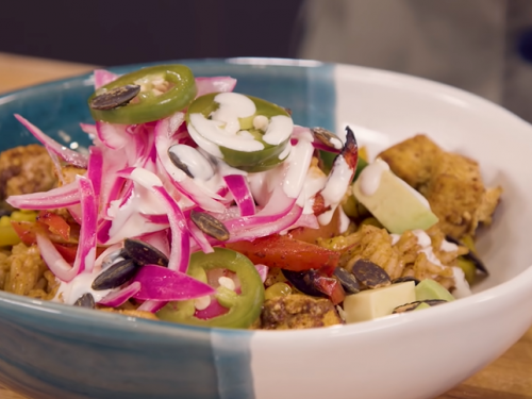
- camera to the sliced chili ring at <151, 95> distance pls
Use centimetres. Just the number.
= 27.1
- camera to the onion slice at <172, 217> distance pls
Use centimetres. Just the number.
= 25.0
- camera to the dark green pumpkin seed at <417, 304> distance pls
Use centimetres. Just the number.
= 24.6
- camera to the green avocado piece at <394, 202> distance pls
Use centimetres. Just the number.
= 29.0
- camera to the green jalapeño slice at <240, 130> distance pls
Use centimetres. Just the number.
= 26.5
